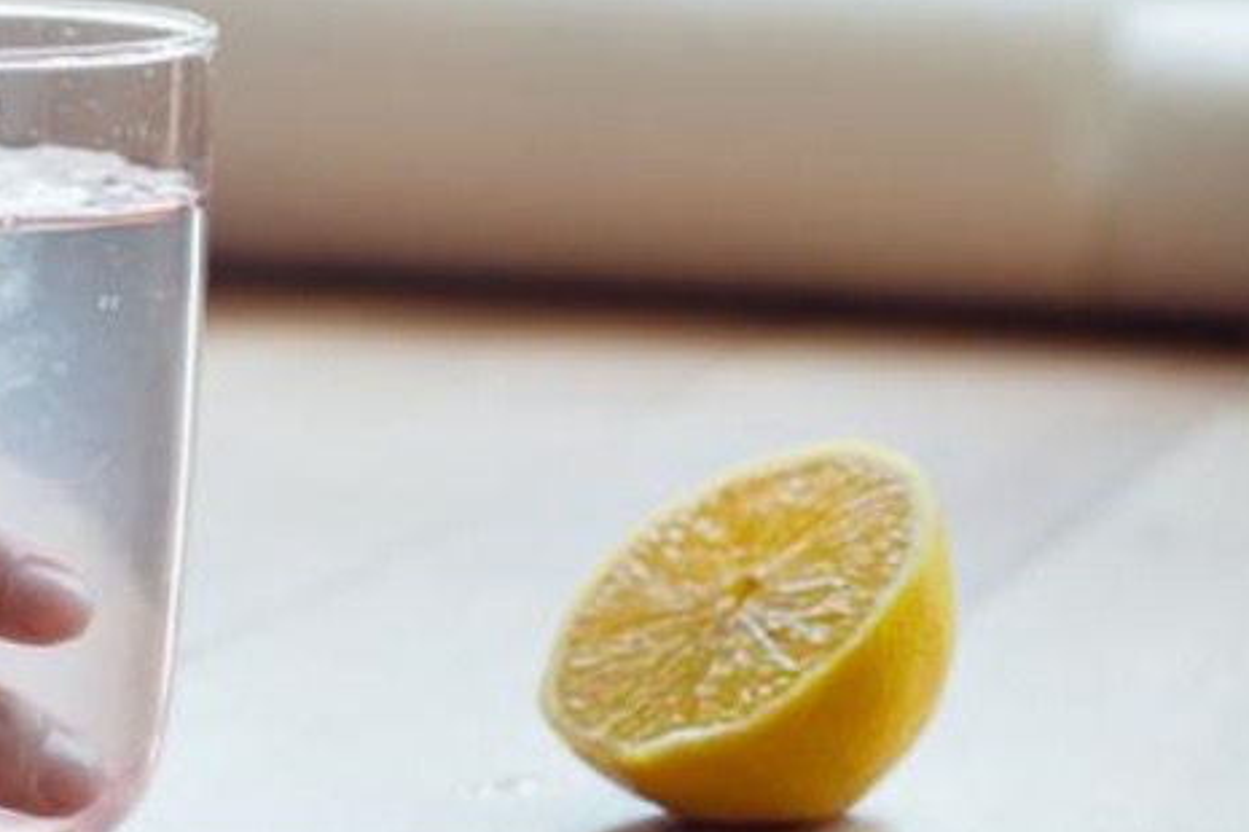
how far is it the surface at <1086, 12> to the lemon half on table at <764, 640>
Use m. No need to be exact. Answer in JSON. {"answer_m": 0.4}
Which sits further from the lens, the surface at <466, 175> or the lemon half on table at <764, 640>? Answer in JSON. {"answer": "surface at <466, 175>"}
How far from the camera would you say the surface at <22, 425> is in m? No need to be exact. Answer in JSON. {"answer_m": 1.0}
